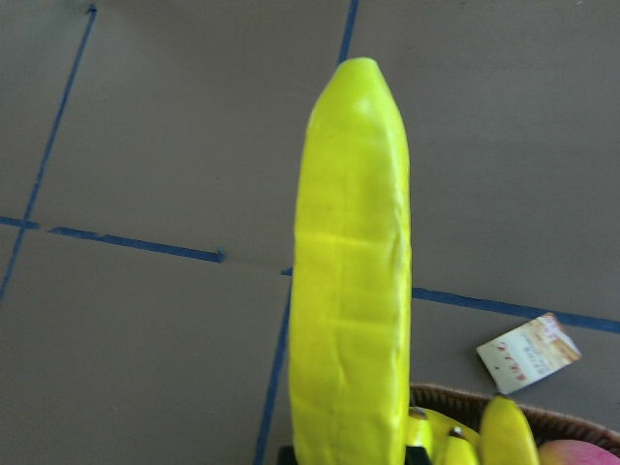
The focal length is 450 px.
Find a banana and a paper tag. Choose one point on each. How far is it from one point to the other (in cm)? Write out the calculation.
Banana: pixel (507, 443), depth ≈ 30.3 cm
Paper tag: pixel (533, 351), depth ≈ 37.7 cm
Difference across the image ≈ 6.9 cm
Depth difference = 37.7 - 30.3 = 7.4 cm
Distance = √(difference across the image² + depth difference²) = √(6.9² + 7.4²) = 10.1 cm
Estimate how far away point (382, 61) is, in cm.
50.0
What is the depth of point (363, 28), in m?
0.517
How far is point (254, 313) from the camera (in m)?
0.470
